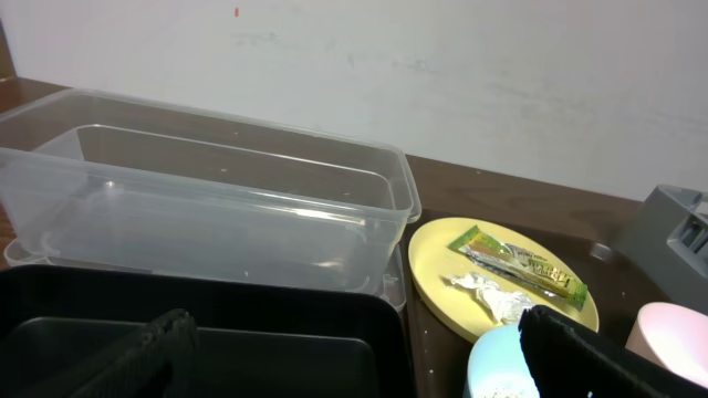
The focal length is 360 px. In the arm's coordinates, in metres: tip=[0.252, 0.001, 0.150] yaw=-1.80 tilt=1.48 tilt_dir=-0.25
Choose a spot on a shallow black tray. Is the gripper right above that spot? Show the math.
Shallow black tray: at (295, 343)
Spot straight below the gripper: below the image
Gap right in the image ~ -0.010 m
Gap up in the image ~ 0.112 m
Image right, in the arm's axes = (cos(yaw), sin(yaw)) = (cos(-1.80), sin(-1.80)) = (-0.227, -0.974)
Image up, in the arm's axes = (-sin(yaw), cos(yaw)) = (0.974, -0.227)
Move = gap right * image right + gap up * image up = -0.010 * (-0.227, -0.974) + 0.112 * (0.974, -0.227) = (0.111, -0.016) m
Goal = tip + move = (0.252, 0.001) + (0.111, -0.016) = (0.363, -0.015) m
Distance to move = sqrt(0.111**2 + (-0.016)**2) = 0.112 m
Lined up (within 0.02 m)? 0.112 >= 0.02, so no
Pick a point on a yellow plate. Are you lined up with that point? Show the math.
Yellow plate: at (436, 261)
Spot straight below the gripper: below the image
Gap right in the image ~ 0.121 m
Gap up in the image ~ 0.227 m
Image right, in the arm's axes = (cos(yaw), sin(yaw)) = (cos(-1.80), sin(-1.80)) = (-0.227, -0.974)
Image up, in the arm's axes = (-sin(yaw), cos(yaw)) = (0.974, -0.227)
Move = gap right * image right + gap up * image up = 0.121 * (-0.227, -0.974) + 0.227 * (0.974, -0.227) = (0.194, -0.169) m
Goal = tip + move = (0.252, 0.001) + (0.194, -0.169) = (0.446, -0.168) m
Distance to move = sqrt(0.194**2 + (-0.169)**2) = 0.257 m
Lined up (within 0.02 m)? 0.257 >= 0.02, so no
